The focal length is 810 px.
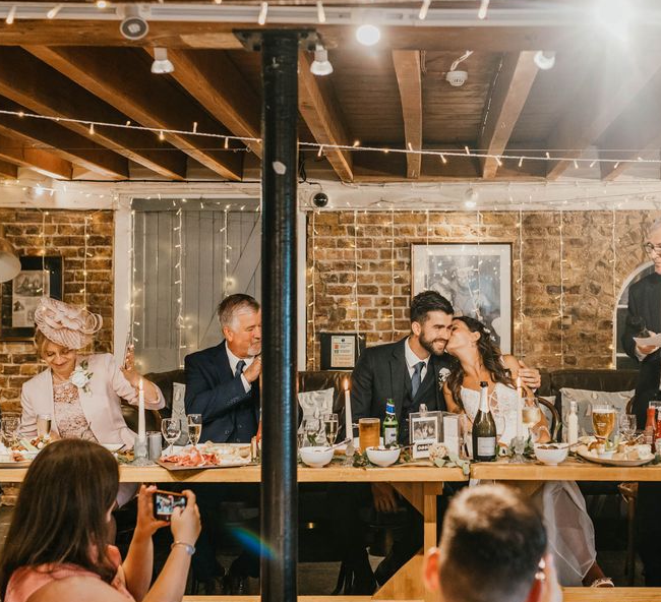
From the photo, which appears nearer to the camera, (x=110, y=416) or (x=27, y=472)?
(x=27, y=472)

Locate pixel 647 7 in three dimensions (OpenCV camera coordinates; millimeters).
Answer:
(1059, -982, 2723)

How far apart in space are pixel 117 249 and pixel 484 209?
10.1 feet

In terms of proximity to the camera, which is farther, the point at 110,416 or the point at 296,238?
the point at 110,416

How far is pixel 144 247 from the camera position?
22.3 ft

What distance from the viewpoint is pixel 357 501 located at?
13.9 ft

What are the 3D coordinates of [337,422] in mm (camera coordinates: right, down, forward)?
(30, 558, 3711)

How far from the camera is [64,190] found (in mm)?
6762

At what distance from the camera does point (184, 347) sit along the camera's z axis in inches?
267

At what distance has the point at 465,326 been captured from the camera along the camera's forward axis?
4.50 metres

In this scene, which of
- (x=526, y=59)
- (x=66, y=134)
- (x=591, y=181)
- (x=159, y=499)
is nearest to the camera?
(x=159, y=499)

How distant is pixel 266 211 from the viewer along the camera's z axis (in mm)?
2850

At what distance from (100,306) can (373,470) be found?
4.08 metres

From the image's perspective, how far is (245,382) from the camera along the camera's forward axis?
165 inches

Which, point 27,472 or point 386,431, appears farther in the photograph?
point 386,431

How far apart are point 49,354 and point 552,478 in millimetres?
2611

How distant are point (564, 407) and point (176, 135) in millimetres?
3357

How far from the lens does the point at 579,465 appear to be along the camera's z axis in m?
3.45

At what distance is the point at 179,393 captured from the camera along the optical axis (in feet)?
13.1

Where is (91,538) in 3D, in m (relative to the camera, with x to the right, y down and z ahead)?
(-0.58, 0.58, 1.96)

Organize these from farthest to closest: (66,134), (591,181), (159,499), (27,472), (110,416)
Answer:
(591,181)
(66,134)
(110,416)
(159,499)
(27,472)

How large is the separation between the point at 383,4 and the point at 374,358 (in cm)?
229

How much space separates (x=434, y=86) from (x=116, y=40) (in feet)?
7.49
